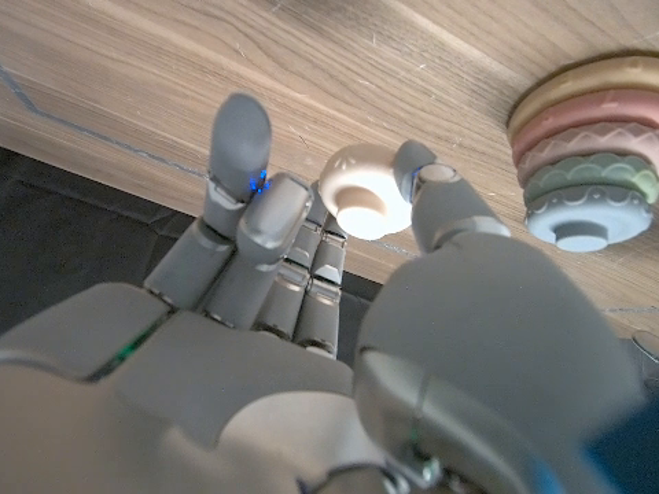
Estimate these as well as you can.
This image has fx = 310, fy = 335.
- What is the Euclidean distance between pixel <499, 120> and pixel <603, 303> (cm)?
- approx. 51.7 cm
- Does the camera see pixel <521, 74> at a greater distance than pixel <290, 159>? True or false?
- false
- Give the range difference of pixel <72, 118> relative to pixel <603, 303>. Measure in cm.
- approx. -19.1 cm
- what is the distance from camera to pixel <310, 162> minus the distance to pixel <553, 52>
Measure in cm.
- approx. 17.2 cm
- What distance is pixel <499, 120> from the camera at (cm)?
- approx. 26.8 cm
